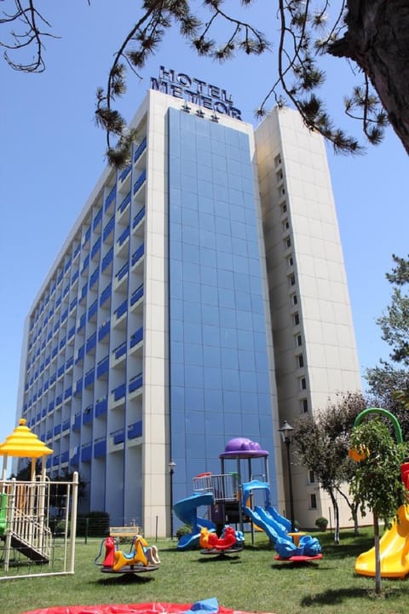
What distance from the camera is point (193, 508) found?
69.7 feet

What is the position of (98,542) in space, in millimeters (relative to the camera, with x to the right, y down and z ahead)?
(-5652, 12552, 27094)

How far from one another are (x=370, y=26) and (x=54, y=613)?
8905 millimetres

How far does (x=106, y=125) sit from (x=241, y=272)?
98.7 feet

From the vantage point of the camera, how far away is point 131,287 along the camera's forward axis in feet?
119

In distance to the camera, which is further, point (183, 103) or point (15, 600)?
point (183, 103)

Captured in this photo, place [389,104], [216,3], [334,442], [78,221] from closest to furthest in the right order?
[389,104] → [216,3] → [334,442] → [78,221]

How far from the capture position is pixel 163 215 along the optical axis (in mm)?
34875

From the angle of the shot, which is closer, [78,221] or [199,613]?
[199,613]

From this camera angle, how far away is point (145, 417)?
29.7 metres

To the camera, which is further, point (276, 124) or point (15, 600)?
point (276, 124)

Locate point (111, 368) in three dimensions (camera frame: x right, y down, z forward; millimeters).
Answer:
(-6834, 4525, 37250)

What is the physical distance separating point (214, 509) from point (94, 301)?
28.0m

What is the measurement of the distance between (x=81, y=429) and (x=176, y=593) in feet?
113

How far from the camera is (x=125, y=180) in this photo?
41.4m

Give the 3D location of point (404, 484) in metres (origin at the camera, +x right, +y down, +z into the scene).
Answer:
(4.12, 3.66, 10.48)

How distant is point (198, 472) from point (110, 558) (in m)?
18.5

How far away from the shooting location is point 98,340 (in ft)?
136

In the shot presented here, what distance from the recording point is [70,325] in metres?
52.9

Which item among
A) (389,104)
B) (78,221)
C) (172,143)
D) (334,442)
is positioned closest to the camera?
(389,104)

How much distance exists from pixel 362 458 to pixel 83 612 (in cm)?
592

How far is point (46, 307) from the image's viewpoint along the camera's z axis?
2660 inches

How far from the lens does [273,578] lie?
11828 millimetres
